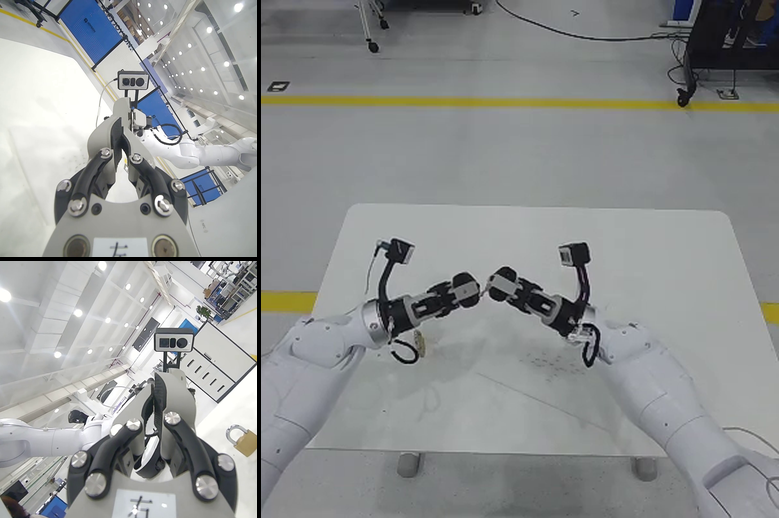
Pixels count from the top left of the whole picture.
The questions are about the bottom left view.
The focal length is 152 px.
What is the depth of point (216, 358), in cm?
198.3
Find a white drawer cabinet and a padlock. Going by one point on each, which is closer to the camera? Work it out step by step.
White drawer cabinet: at (219, 362), depth ≈ 198.5 cm
Padlock: at (244, 440), depth ≈ 28.1 cm
Comparison: 28.1 < 198.5
Closer to the camera: padlock
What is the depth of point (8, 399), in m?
3.756
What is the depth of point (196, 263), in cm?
580.0
